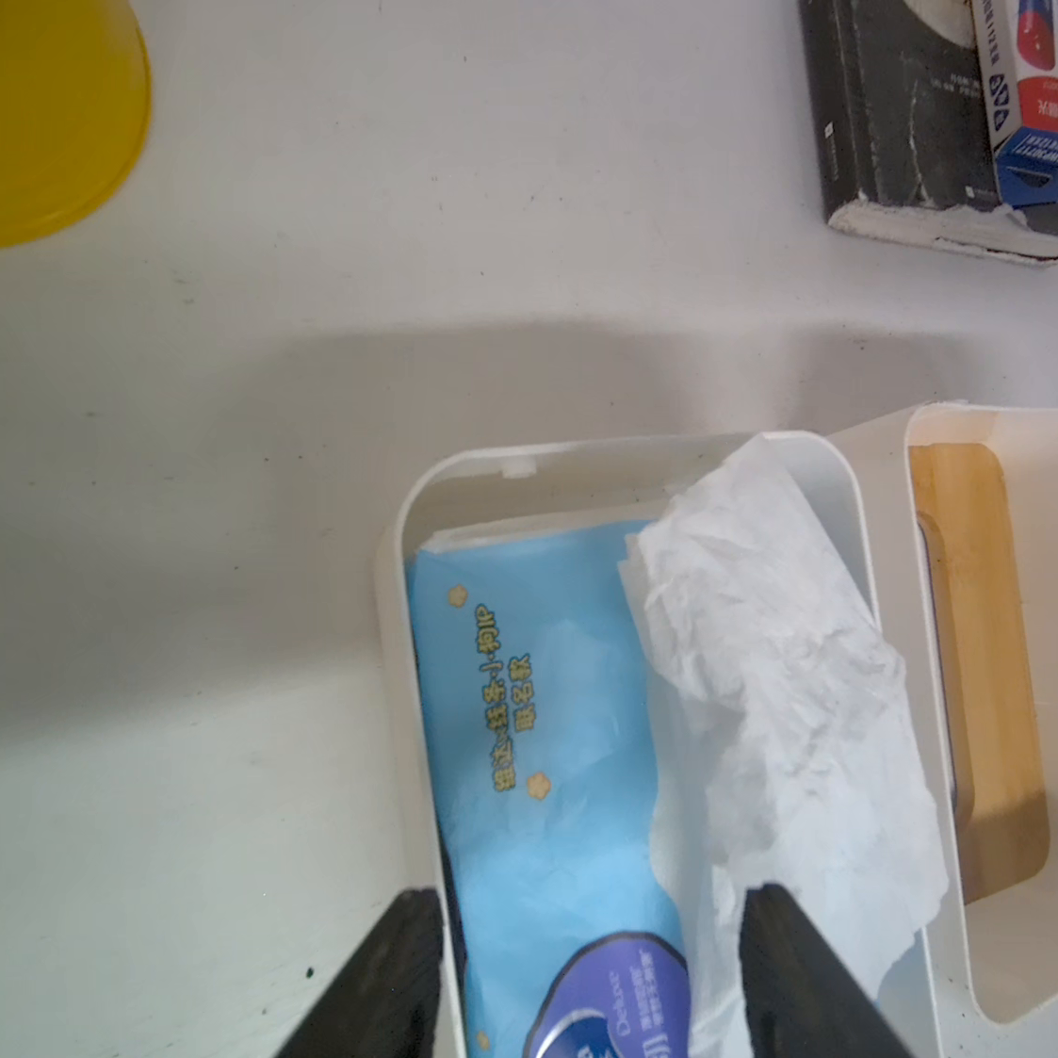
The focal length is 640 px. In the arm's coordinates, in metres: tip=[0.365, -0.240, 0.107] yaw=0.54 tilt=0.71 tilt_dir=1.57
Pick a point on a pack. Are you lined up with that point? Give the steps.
Pack: at (545, 733)
Where the gripper would land if lowered straight down: (525, 847)
Offset right in the image ~ 0.003 m
Offset up in the image ~ 0.020 m
Image right, in the arm's axes = (cos(yaw), sin(yaw)) = (cos(0.54), sin(0.54)) = (0.858, 0.514)
Image up, in the arm's axes = (-sin(yaw), cos(yaw)) = (-0.514, 0.858)
Move = offset right * image right + offset up * image up = 0.003 * (0.858, 0.514) + 0.020 * (-0.514, 0.858) = (-0.008, 0.019) m
Goal = tip + move = (0.365, -0.240) + (-0.008, 0.019) = (0.357, -0.221) m
Distance to move = sqrt((-0.008)**2 + 0.019**2) = 0.021 m
Lined up (within 0.02 m)? 0.021 >= 0.02, so no
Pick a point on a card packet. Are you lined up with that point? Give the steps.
Card packet: at (1040, 97)
Where the gripper would land if lowered straight down: (525, 847)
Offset right in the image ~ 0.226 m
Offset up in the image ~ 0.250 m
Image right, in the arm's axes = (cos(yaw), sin(yaw)) = (cos(0.54), sin(0.54)) = (0.858, 0.514)
Image up, in the arm's axes = (-sin(yaw), cos(yaw)) = (-0.514, 0.858)
Move = offset right * image right + offset up * image up = 0.226 * (0.858, 0.514) + 0.250 * (-0.514, 0.858) = (0.065, 0.331) m
Goal = tip + move = (0.365, -0.240) + (0.065, 0.331) = (0.430, 0.091) m
Distance to move = sqrt(0.065**2 + 0.331**2) = 0.337 m
Lined up (within 0.02 m)? 0.337 >= 0.02, so no
